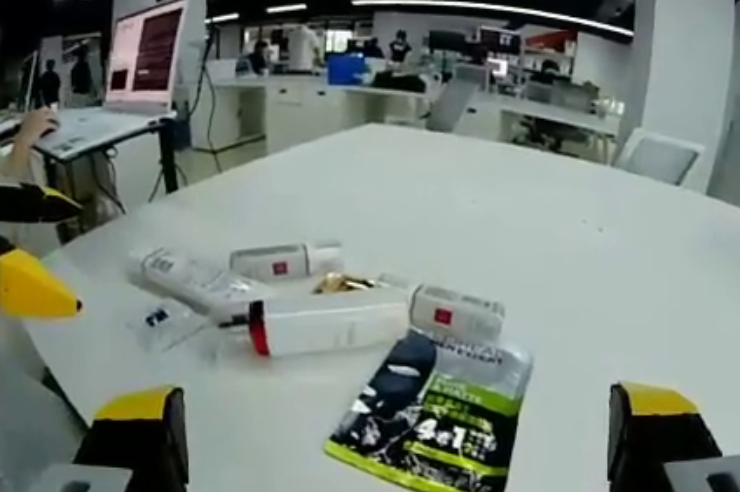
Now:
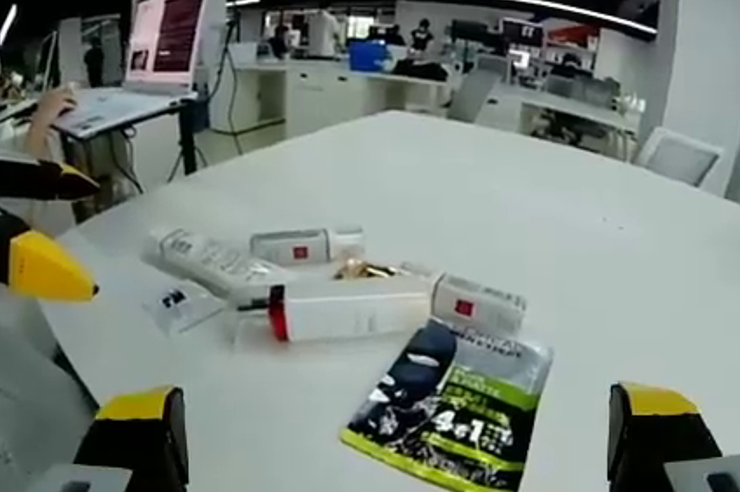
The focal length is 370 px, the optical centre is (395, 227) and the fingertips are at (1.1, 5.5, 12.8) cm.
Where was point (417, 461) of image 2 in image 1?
[401, 470]
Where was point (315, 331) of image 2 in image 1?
[296, 345]
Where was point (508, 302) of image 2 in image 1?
[487, 309]
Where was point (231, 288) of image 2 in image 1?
[212, 305]
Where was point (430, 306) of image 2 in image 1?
[408, 316]
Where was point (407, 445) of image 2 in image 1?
[390, 455]
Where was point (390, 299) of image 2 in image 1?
[368, 311]
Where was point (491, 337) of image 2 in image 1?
[470, 345]
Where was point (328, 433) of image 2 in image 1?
[312, 445]
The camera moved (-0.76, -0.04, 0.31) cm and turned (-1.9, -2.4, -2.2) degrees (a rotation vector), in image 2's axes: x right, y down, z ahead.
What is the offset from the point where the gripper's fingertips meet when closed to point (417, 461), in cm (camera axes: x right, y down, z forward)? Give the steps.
Match in image 1: (401, 470)
Lens distortion: too large to triangulate
Estimated depth ≈ 19.6 cm
Right of the camera ≈ 1.4 cm
Down from the camera ≈ 14.5 cm
Offset = (right, down, depth) − fingertips = (1.4, 14.5, 19.6) − (1.1, 5.5, 12.8) = (0.3, 9.0, 6.8) cm
Would the fingertips close on that exact spot? no
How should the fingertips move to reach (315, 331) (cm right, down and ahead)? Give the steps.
Match in image 1: (296, 345)
Lens distortion: small
Corrected for the turn = (296, 345) rotated by (1.9, 2.4, 2.2) degrees = (309, 327)
Parallax in x = 309 − 315 = -6 px, too small to triangulate
Estimated depth ≈ 27.9 cm
Right of the camera ≈ -6.3 cm
Down from the camera ≈ 8.2 cm
Offset = (right, down, depth) − fingertips = (-6.3, 8.2, 27.9) − (1.1, 5.5, 12.8) = (-7.4, 2.7, 15.1) cm
Would the fingertips close on that exact spot? no
